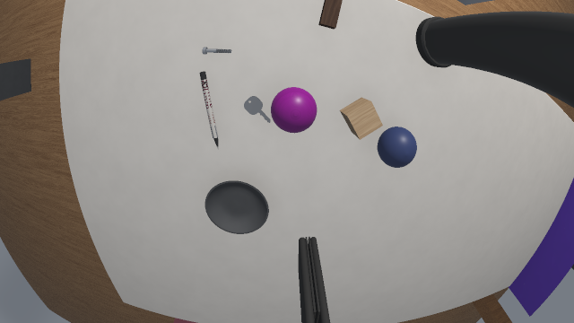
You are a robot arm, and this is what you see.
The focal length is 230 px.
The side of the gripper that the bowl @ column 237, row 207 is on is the left.
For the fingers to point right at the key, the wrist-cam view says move up.
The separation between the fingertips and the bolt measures 30.7 centimeters.
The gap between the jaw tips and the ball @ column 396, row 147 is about 26.8 centimeters.
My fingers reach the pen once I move 12.5 centimeters left, 3.5 centimeters up and 25.8 centimeters forward.
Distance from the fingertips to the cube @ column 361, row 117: 25.5 centimeters.
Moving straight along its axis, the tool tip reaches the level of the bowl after 26.8 centimeters.
